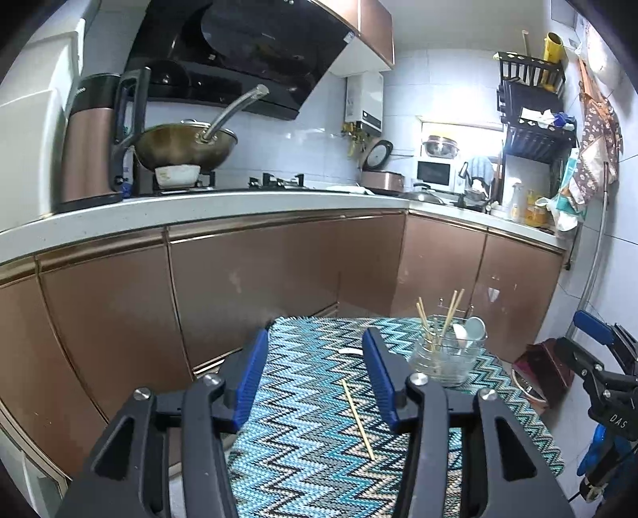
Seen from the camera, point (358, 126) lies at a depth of 145.0 cm.
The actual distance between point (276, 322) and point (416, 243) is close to 91.0 cm.
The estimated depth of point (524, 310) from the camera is 88.4 cm.
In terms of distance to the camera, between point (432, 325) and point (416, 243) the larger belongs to point (416, 243).
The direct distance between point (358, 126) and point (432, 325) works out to 146.6 cm.
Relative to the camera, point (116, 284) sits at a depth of 31.3 cm.
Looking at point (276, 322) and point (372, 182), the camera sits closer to point (276, 322).
